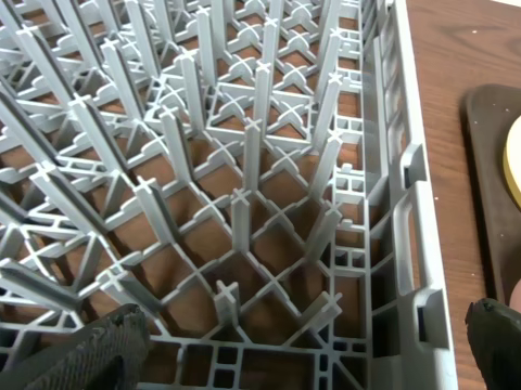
Input: How far would my fingertips travel in a straight line to get to the brown tray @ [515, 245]? Tell me briefly.
Output: The gap is 29.1 cm.
